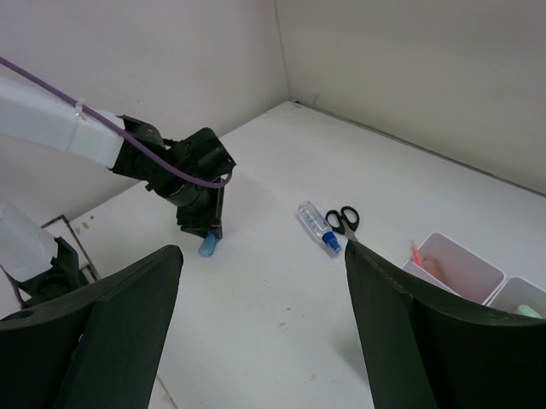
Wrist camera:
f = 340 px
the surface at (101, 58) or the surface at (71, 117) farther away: the surface at (101, 58)
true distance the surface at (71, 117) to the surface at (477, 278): 20.0 inches
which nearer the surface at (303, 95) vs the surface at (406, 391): the surface at (406, 391)
